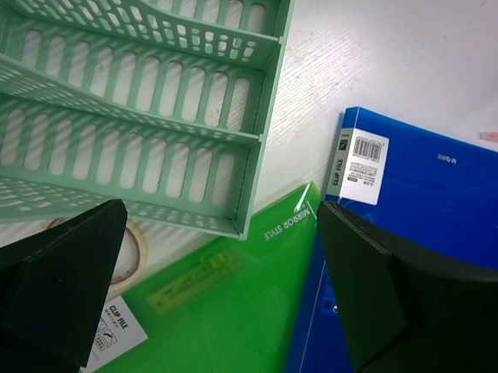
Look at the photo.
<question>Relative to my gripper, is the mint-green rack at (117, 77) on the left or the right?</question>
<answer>left</answer>
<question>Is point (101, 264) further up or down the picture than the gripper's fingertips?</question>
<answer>down</answer>
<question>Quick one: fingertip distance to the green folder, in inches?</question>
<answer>approx. 9.2 in</answer>
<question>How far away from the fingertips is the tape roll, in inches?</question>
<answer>approx. 9.1 in</answer>
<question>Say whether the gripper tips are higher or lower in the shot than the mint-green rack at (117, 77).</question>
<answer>lower</answer>
